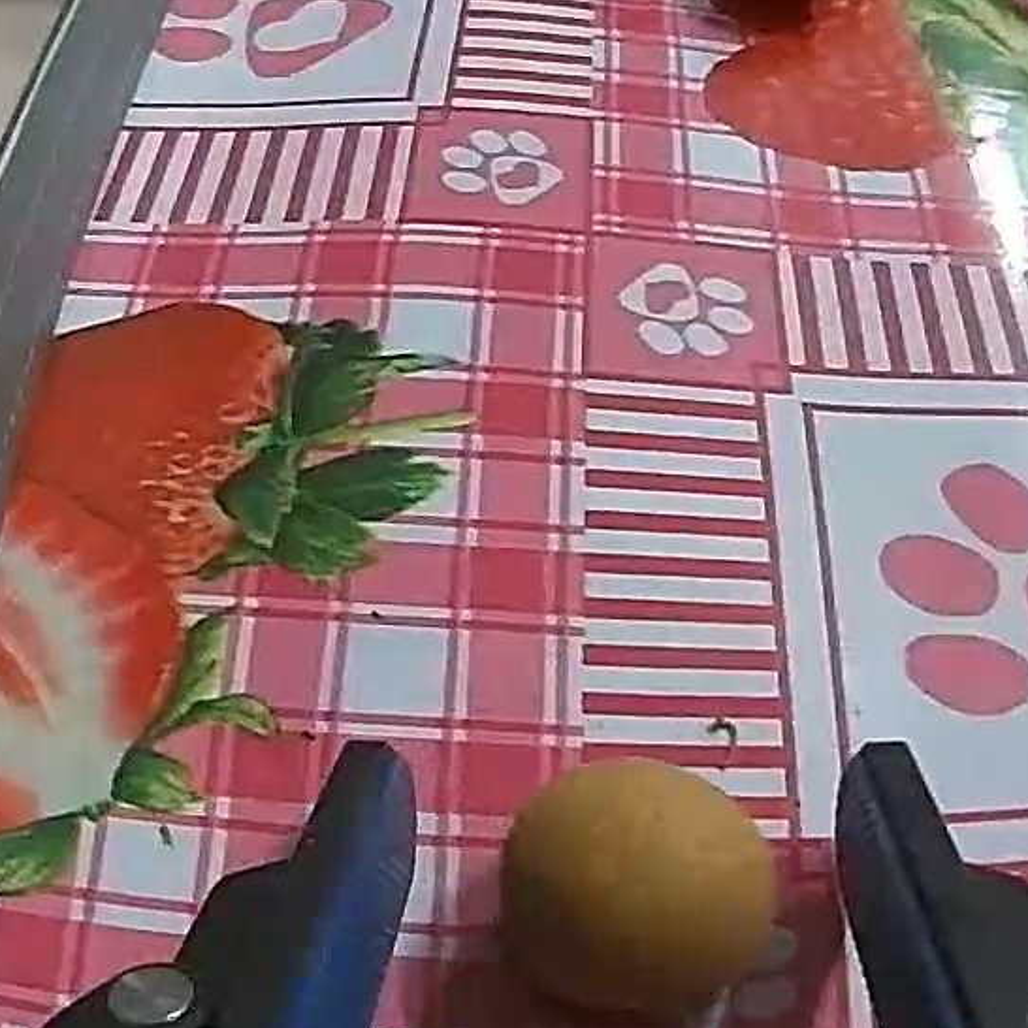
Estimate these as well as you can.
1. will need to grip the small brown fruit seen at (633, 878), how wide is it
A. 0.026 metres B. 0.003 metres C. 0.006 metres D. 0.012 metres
A.
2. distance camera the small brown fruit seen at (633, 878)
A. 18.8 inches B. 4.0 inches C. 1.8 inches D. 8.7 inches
B.
